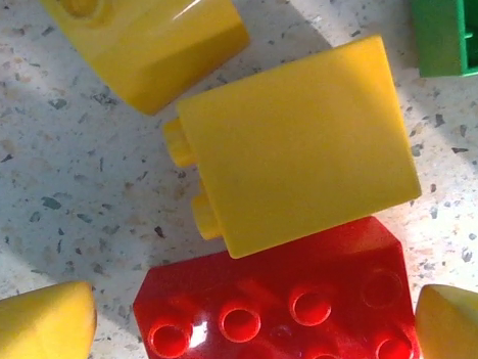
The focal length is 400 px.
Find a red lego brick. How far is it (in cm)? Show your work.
Pixel: (313, 310)
Opposite edges: (147, 348), (407, 287)
Span in pixels = sqrt((407 - 147)^2 + (348 - 287)^2) = 267 px
Physical span: about 6.0 cm
Distance from the camera = focal length * physical span / span in pixels = 400 * 6.0 / 267 = 9.0 cm
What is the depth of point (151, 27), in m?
0.079
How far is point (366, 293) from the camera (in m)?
0.089
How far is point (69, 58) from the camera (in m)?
0.099
